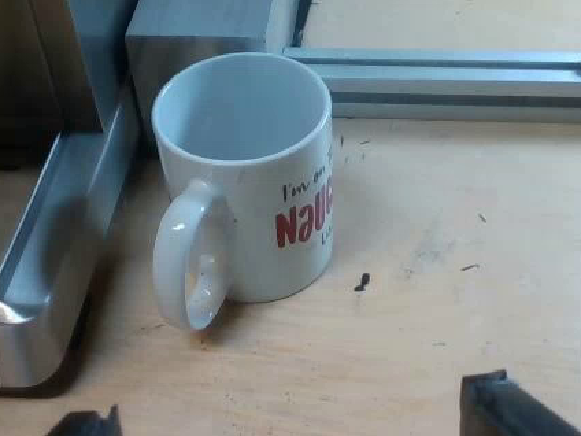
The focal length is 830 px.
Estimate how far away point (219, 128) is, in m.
0.423
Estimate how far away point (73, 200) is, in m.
0.404
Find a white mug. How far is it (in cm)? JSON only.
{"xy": [243, 121], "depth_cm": 42.3}
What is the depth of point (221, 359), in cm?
40.0
